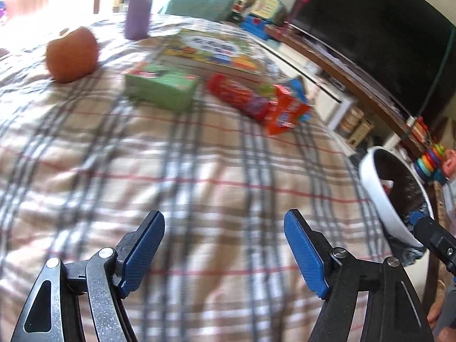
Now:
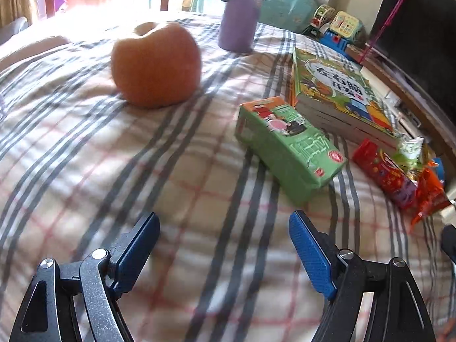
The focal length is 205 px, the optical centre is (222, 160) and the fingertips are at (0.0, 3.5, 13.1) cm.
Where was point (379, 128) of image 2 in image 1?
[237, 68]
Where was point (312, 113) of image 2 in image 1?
[172, 66]
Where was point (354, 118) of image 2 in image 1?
[211, 64]
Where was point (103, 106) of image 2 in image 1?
[41, 85]
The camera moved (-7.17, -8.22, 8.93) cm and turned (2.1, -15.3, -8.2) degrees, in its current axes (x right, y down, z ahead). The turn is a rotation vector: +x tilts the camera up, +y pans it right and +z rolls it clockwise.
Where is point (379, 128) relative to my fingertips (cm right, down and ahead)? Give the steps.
In image 1: (237, 68)
Lens distortion: too large to triangulate
Estimated depth ≈ 19.3 cm
Right of the camera ≈ 19.4 cm
Down from the camera ≈ -3.9 cm
Offset = (right, down, depth) - fingertips = (19.4, -3.9, 19.3) - (0.0, 3.5, 13.1) = (19.4, -7.4, 6.2) cm
If I closed now, would that point be between the fingertips? no
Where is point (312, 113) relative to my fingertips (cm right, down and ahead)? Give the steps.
In image 1: (172, 66)
Lens distortion: too large to triangulate
Estimated depth ≈ 20.1 cm
Right of the camera ≈ 9.7 cm
Down from the camera ≈ -5.0 cm
Offset = (right, down, depth) - fingertips = (9.7, -5.0, 20.1) - (0.0, 3.5, 13.1) = (9.7, -8.5, 7.0) cm
If I closed now, would that point be between the fingertips? no
